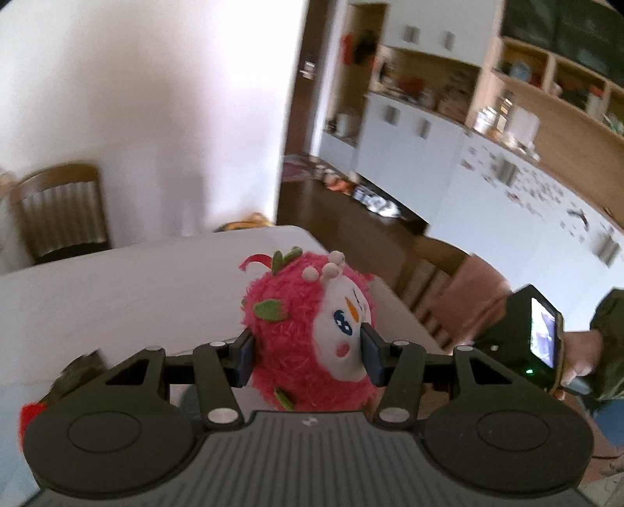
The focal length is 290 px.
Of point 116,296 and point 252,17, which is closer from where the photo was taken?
point 116,296

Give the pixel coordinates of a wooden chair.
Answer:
[58,215]

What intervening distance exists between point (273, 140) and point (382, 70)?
1.516 meters

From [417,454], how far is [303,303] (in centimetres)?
8.6

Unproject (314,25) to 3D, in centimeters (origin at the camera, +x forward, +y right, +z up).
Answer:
(217.9, 5.1, 231.6)

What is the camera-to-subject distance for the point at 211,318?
455mm

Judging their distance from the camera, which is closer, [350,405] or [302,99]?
[350,405]

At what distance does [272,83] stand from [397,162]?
1.366 metres

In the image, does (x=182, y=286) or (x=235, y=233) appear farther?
(x=235, y=233)

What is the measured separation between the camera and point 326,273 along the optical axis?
13.5 centimetres

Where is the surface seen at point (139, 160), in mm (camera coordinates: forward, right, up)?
(995, -694, 409)

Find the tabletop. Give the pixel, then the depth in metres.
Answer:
[117, 289], 0.455 metres

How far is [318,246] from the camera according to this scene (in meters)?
0.662

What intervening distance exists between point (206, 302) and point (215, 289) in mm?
34

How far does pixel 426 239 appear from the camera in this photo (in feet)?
2.484

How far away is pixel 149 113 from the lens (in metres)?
0.901

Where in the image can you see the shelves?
[546, 90]

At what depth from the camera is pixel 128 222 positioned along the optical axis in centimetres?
111.9

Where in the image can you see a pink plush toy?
[308, 332]

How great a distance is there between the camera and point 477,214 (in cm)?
166.0

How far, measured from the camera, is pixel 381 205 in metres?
2.375
